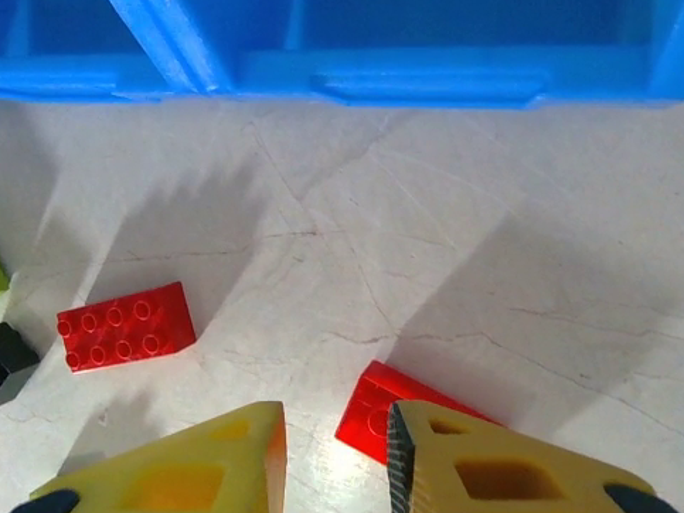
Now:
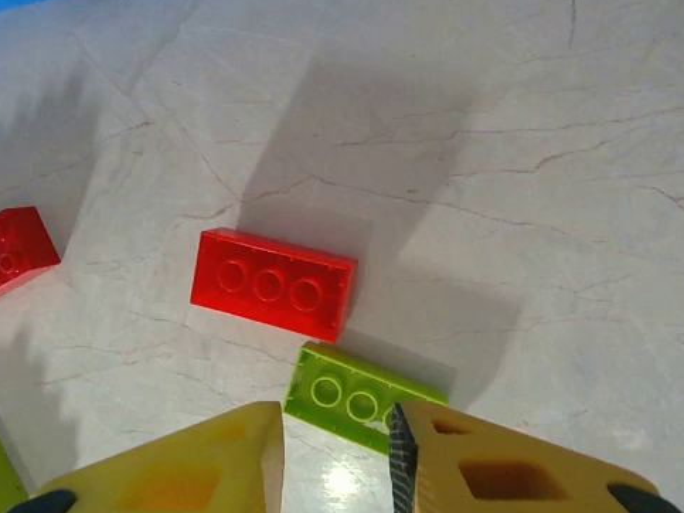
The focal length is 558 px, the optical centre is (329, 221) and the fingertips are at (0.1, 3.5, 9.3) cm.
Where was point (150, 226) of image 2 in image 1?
[296, 333]
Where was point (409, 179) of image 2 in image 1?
[585, 363]
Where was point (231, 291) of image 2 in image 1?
[378, 435]
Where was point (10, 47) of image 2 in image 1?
[184, 119]
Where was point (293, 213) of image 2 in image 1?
[451, 363]
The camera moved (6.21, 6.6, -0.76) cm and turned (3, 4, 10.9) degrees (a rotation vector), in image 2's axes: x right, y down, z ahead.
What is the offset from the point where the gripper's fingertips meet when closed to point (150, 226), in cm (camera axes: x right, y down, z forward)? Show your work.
Match in image 1: (296, 333)
Lens distortion: small
Without the rotation = (296, 333) rotated by (-3, -4, -10.9) degrees = (281, 372)
Parallax in y = 372 − 226 = 146 px
Pixels from centre = 372 − 221 = 151 px
Depth = (focal length × move down − pixels from centre × move ahead) / parallax = (558 × 6.6 − 151 × (-0.76)) / 146 = (3682.8 − (-114.76)) / 146 = 3797.56 / 146 = 26.0 cm
Right of the camera = (x − centre x) × depth / focal length = (150 − 329) × 26.0 / 558 = -8.3 cm
Down from the camera = (y − centre y) × depth / focal length = (226 − 221) × 26.0 / 558 = 0.2 cm
Offset = (right, down, depth) − fingertips = (-8.3, 0.2, 26.0) − (0.1, 3.5, 9.3) = (-8.4, -3.3, 16.7) cm
Would closing now pinch that exact spot? no
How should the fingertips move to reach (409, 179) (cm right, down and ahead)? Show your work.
Match in image 1: (585, 363)
Lens distortion: small
Without the rotation = (585, 363) rotated by (-3, -4, -10.9) degrees = (566, 343)
Parallax in y = 343 − 179 = 164 px
Pixels from centre = 343 − 221 = 122 px
Depth = (focal length × move down − pixels from centre × move ahead) / parallax = (558 × 6.6 − 122 × (-0.76)) / 164 = (3682.8 − (-92.72)) / 164 = 3775.52 / 164 = 23.0 cm
Right of the camera = (x − centre x) × depth / focal length = (409 − 329) × 23.0 / 558 = 3.3 cm
Down from the camera = (y − centre y) × depth / focal length = (179 − 221) × 23.0 / 558 = -1.7 cm
Offset = (right, down, depth) − fingertips = (3.3, -1.7, 23.0) − (0.1, 3.5, 9.3) = (3.2, -5.2, 13.7) cm
Would closing now pinch that exact spot? no
